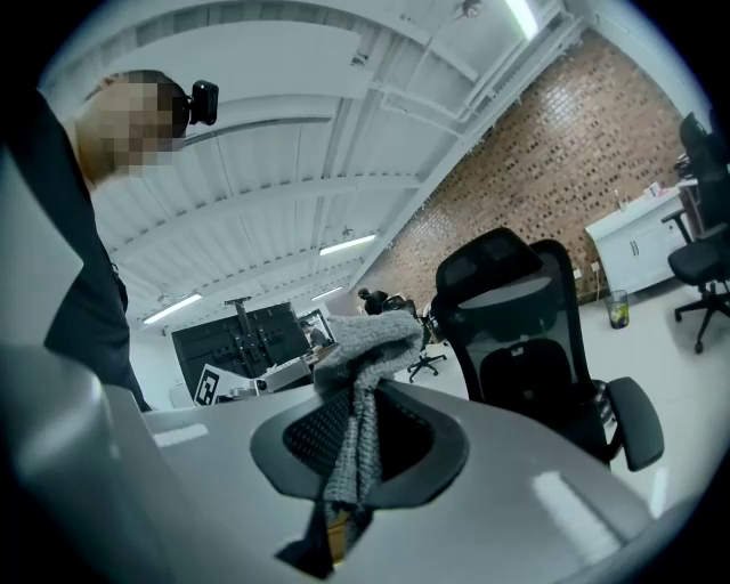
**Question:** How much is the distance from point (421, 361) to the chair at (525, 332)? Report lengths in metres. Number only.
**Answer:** 2.20

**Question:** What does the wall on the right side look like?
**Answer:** It is a brown brick wall with scattered darker bricks.

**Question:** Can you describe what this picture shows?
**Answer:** A wide fisheye view shows a grey knitted cloth above a dark basket-like object on a pale table, with a person wearing a head-mounted device on the left and black office chairs on the right.

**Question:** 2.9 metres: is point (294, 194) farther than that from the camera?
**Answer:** no

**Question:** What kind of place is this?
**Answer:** An office or workspace

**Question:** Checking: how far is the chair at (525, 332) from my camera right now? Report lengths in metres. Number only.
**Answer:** 0.42

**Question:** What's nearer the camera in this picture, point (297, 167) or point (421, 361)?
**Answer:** point (297, 167)

